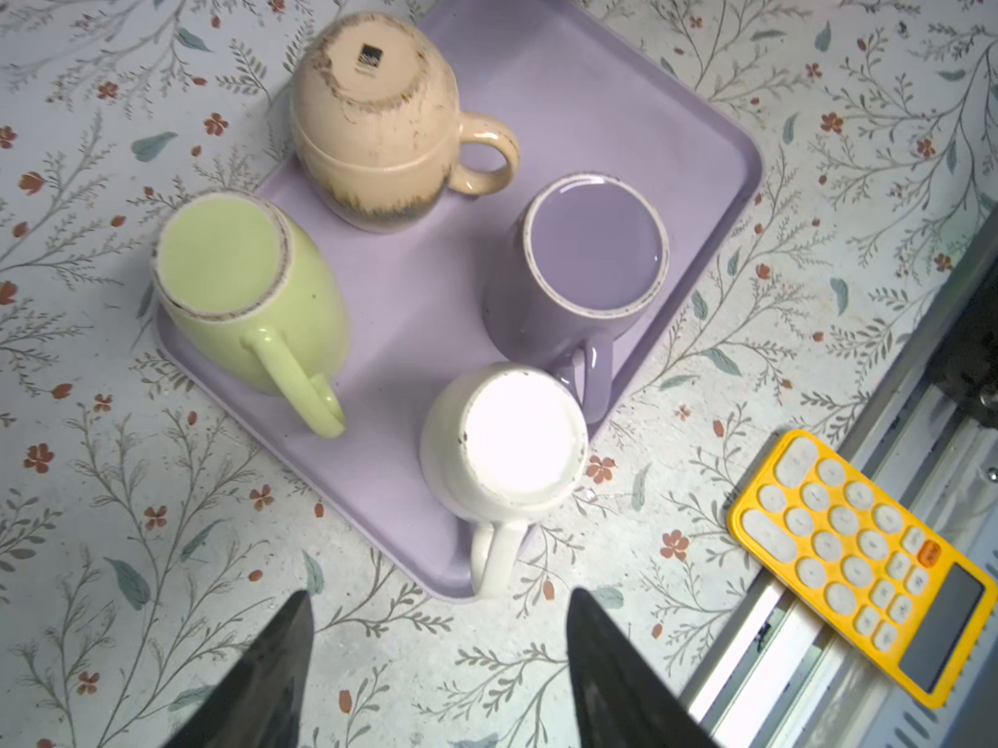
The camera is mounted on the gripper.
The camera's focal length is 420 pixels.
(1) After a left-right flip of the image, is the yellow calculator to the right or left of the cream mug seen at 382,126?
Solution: Left.
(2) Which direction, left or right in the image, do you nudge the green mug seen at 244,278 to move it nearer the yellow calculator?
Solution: Right.
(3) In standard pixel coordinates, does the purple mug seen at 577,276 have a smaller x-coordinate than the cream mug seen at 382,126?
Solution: No.
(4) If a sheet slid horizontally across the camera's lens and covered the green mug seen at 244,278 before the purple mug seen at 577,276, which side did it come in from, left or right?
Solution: Left.
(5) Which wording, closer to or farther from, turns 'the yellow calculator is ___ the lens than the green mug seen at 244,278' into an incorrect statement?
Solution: Closer to.
